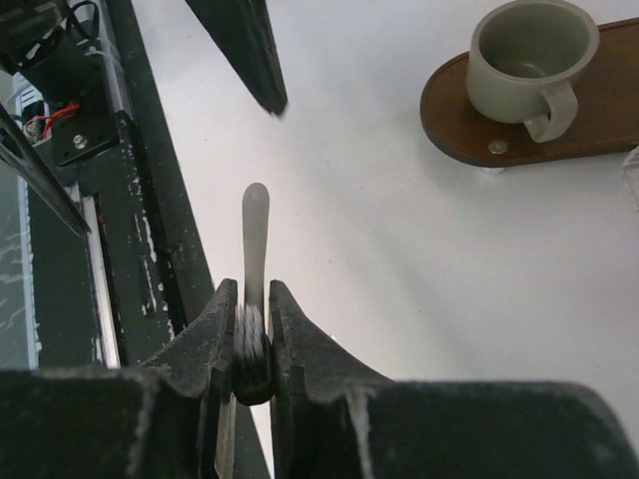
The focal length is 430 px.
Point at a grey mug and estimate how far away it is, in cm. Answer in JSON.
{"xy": [534, 39], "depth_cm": 27.6}
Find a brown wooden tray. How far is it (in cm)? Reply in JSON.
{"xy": [628, 85], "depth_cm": 28.1}
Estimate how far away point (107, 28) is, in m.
0.503
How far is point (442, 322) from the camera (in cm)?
28.1
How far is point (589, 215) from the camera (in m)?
0.282
